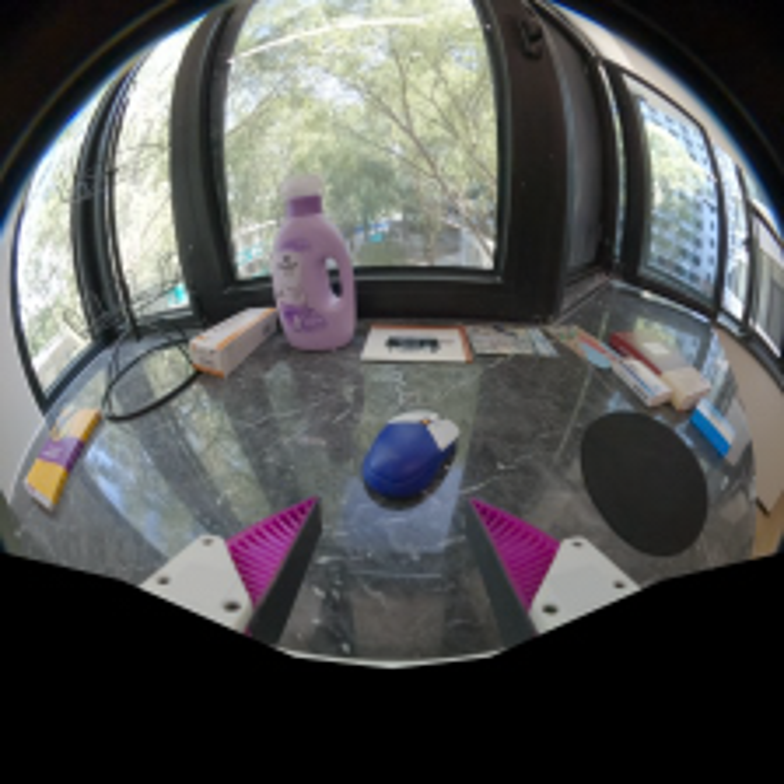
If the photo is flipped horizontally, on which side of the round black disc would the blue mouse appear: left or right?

right

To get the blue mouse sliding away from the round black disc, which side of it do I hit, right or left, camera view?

right

